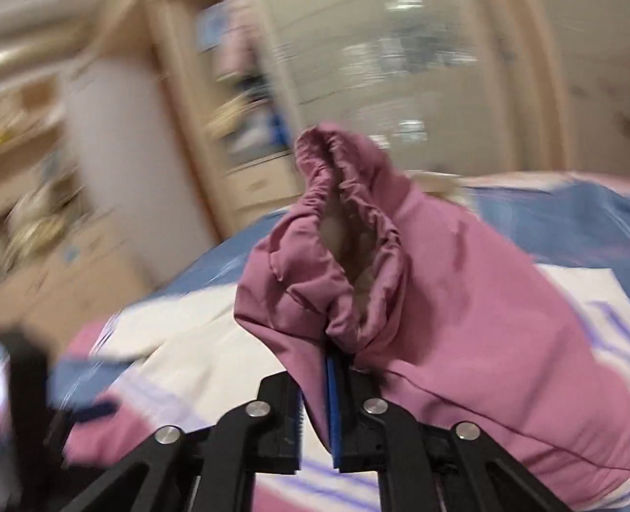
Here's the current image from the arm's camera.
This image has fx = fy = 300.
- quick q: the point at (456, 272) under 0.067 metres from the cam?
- no
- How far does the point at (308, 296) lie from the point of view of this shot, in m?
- 0.103 metres
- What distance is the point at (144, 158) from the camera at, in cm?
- 189.1 centimetres
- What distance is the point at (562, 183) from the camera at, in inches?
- 22.4 inches
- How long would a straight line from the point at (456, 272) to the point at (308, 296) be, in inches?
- 3.0 inches
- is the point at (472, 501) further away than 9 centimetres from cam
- no
